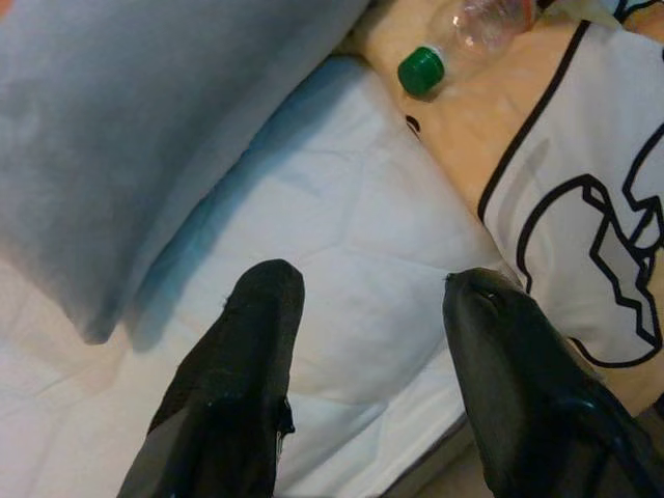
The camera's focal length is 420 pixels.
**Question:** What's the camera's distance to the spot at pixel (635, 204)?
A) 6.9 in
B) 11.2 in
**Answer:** B

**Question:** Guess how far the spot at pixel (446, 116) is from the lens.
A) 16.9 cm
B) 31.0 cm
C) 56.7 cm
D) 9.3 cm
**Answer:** B

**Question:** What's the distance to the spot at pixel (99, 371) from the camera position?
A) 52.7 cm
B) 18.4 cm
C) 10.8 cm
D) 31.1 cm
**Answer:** D

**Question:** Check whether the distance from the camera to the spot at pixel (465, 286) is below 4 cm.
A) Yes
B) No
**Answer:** B

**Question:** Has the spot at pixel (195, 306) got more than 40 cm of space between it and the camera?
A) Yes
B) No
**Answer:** B

